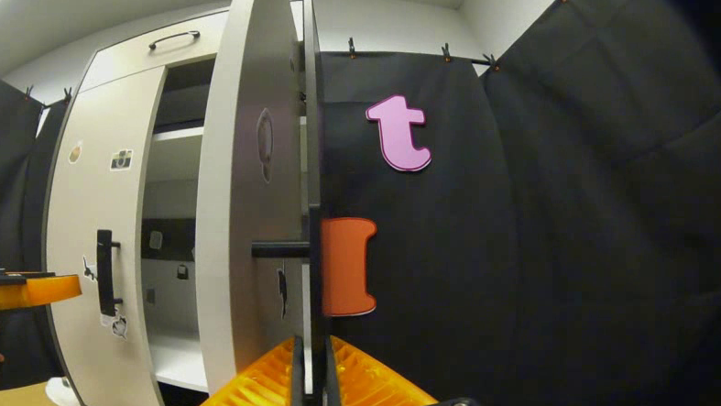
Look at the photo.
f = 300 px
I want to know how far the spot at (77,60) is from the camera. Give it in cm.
Approximately 118.1 centimetres.
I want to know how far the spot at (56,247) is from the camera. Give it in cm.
Approximately 22.5 centimetres.
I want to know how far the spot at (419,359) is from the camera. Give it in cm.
Approximately 62.5 centimetres.
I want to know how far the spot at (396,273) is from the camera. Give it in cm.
Approximately 69.3 centimetres.
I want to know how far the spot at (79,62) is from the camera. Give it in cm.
Approximately 118.2 centimetres.
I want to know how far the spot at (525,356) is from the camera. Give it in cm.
Approximately 59.0 centimetres.
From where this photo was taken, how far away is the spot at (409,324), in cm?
Its depth is about 65.7 centimetres.
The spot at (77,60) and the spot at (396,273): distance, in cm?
roughly 270.5 centimetres
